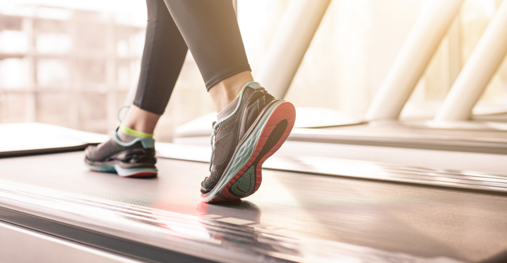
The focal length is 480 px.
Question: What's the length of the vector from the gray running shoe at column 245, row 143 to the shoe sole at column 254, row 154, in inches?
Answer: 1.2 inches

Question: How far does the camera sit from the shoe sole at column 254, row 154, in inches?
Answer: 34.5 inches

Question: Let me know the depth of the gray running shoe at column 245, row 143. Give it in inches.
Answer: 35.0 inches

